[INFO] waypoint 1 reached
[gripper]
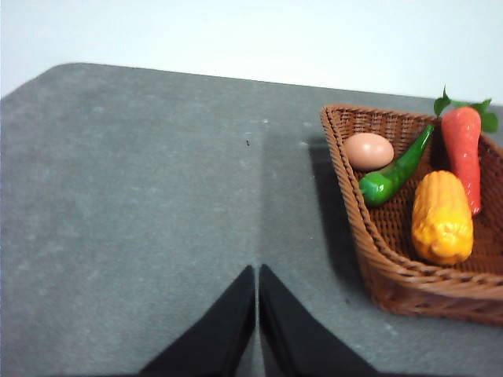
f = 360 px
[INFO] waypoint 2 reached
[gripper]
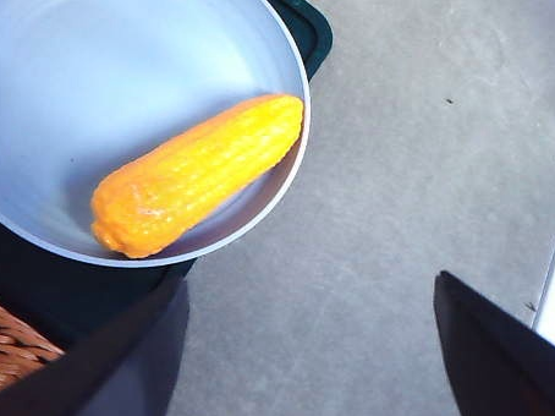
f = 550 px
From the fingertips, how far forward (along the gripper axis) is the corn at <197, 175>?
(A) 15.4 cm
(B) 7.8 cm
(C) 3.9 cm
(A)
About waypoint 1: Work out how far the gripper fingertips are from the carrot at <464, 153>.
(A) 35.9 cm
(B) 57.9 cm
(A)
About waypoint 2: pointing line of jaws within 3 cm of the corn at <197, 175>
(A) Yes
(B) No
(B)
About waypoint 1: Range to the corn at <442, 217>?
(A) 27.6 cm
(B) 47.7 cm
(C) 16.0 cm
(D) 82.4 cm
(A)
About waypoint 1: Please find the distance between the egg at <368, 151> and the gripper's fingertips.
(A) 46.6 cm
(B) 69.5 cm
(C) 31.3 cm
(C)
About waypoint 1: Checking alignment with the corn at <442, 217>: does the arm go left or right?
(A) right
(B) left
(A)
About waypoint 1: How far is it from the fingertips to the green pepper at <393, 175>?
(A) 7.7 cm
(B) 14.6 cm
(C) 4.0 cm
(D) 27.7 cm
(D)
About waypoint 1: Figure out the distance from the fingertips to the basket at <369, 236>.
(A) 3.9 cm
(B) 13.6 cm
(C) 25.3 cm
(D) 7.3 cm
(B)
